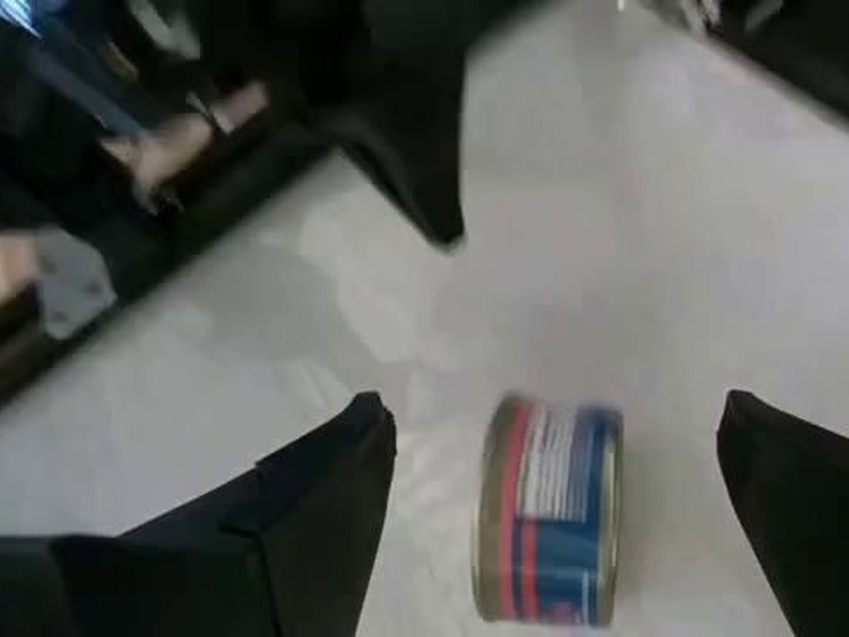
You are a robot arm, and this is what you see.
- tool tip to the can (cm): 7.9
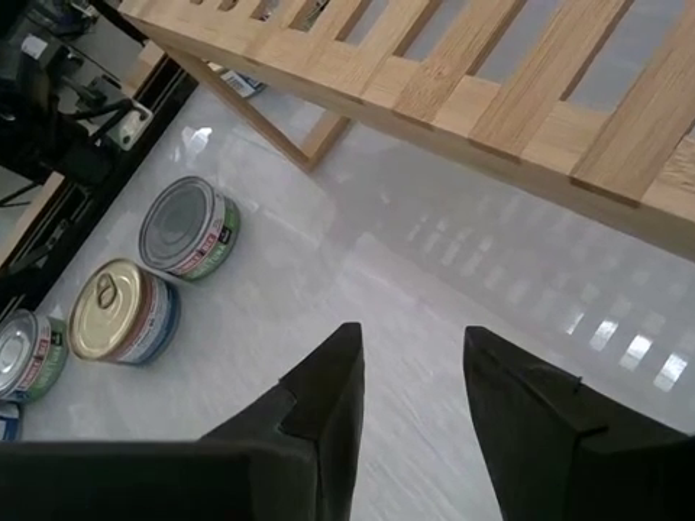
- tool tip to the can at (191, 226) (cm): 31.7
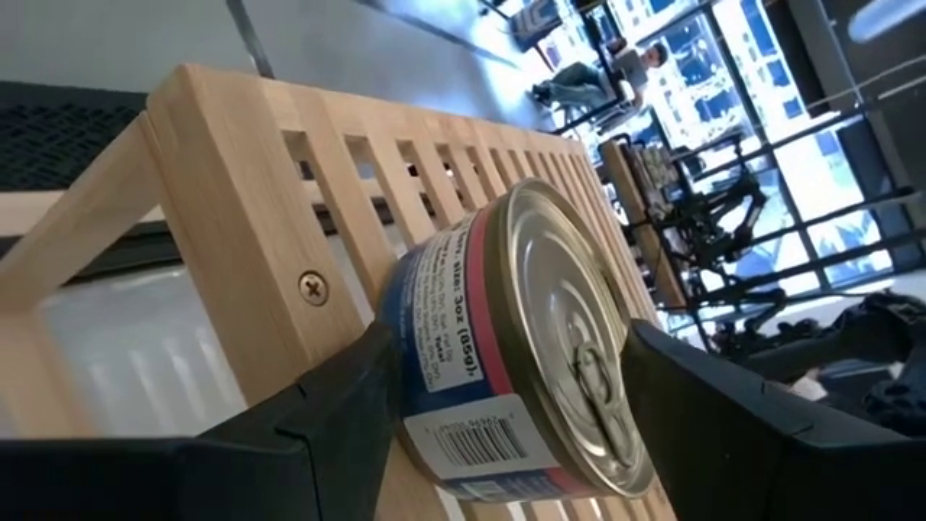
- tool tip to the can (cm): 1.7
